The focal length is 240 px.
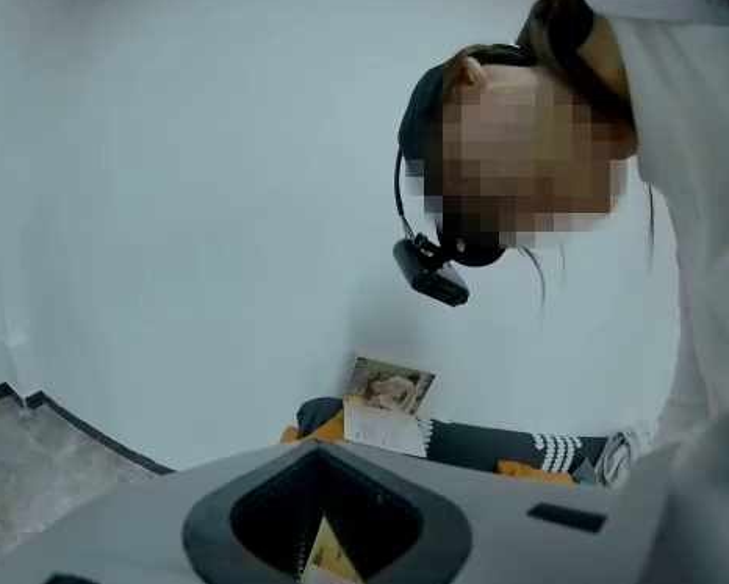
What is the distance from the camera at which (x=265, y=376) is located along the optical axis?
0.562 metres

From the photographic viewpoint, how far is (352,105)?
1.711ft

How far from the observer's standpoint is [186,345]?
1.736ft

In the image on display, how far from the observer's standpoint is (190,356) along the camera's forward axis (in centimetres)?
53.3

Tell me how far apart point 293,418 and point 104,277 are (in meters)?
0.756

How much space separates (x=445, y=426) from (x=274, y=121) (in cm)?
93.2

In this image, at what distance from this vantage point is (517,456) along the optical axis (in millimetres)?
614

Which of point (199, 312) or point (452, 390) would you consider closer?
point (199, 312)

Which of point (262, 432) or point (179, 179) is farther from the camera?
point (262, 432)

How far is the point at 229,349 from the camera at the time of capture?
54.4 centimetres

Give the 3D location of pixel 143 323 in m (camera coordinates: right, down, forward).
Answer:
(-0.646, 0.075, 0.506)

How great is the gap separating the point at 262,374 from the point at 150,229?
1.698ft

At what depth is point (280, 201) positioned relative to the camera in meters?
0.524

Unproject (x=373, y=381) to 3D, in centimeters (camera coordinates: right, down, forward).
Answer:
(2.6, 22.1, 56.5)

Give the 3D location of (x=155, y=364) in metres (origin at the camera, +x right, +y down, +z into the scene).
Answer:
(-0.630, 0.207, 0.522)

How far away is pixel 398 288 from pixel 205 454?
32.62 inches

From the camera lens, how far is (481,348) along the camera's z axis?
614mm

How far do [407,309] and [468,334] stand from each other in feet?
0.598

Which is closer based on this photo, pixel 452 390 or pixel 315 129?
pixel 315 129

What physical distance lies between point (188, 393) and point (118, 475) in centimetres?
84.5

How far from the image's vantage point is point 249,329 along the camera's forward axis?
545 millimetres
